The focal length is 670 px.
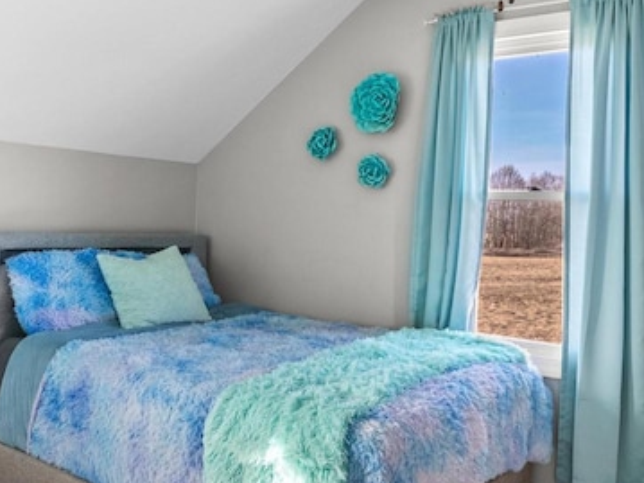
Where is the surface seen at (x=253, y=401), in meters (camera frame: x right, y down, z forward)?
(-0.20, 0.46, 1.95)

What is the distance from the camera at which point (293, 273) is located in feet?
12.5

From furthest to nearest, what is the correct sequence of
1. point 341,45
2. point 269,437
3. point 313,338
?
1. point 341,45
2. point 313,338
3. point 269,437

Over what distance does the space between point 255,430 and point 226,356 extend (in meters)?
0.63

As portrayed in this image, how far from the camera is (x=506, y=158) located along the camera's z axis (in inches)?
131

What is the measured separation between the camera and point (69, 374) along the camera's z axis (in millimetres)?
2464

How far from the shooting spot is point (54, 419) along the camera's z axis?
2.46m

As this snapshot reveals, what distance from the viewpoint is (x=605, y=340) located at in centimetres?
284

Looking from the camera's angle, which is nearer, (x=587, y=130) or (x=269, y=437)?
(x=269, y=437)

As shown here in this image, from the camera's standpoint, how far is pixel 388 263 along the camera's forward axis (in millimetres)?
3483

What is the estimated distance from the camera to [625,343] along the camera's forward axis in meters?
2.84

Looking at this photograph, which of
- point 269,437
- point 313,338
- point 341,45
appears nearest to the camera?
point 269,437

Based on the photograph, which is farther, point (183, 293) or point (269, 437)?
point (183, 293)

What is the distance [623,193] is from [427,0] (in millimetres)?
1330

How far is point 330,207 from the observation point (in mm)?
3667

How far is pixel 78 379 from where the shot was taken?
7.96 feet

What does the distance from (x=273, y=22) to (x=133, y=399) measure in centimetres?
205

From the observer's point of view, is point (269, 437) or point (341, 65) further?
point (341, 65)

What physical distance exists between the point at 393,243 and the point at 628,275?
3.56 ft

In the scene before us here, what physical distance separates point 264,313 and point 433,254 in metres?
0.92

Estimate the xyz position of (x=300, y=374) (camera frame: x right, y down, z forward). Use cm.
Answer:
(-7, 43, 218)

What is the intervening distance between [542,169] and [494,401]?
133 centimetres

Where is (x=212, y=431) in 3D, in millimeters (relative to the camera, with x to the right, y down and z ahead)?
(-319, 550, 1947)
